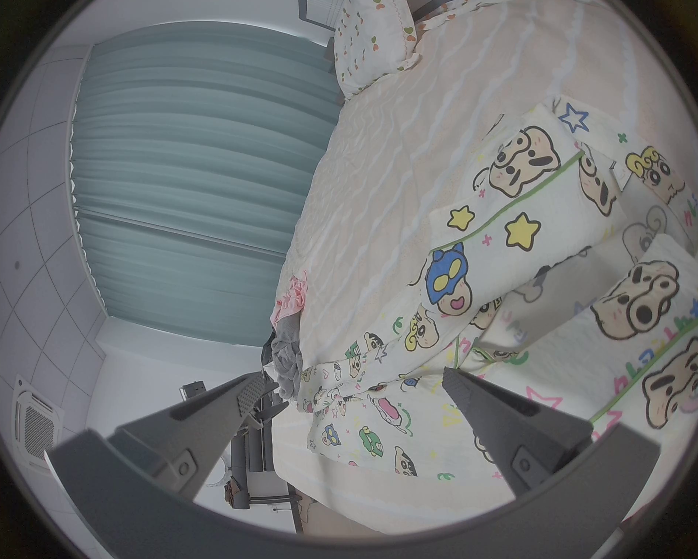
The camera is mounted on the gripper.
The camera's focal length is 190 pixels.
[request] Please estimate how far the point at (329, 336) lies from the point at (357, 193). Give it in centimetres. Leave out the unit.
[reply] 32.6
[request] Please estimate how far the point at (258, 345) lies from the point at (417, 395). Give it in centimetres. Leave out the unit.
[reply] 280.4
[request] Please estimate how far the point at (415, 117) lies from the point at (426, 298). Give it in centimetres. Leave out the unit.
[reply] 31.0
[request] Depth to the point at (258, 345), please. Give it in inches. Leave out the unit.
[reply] 96.9
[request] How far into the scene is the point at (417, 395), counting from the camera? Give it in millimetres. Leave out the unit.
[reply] 148
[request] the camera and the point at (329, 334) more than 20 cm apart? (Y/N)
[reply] Y
